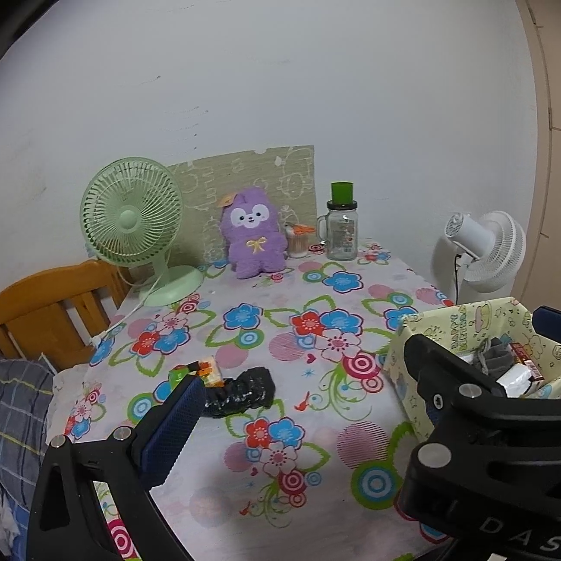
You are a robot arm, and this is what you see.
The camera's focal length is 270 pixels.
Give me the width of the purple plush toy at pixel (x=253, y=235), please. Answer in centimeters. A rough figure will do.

13 cm

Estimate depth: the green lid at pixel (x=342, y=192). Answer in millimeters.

566 mm

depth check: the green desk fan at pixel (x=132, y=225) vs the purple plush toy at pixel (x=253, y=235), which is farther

the purple plush toy

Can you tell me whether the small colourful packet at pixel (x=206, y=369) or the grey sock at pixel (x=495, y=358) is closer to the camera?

the grey sock

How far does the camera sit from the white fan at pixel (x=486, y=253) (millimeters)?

708 mm

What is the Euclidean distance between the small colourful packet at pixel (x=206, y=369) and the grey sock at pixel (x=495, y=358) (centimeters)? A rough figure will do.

38 cm

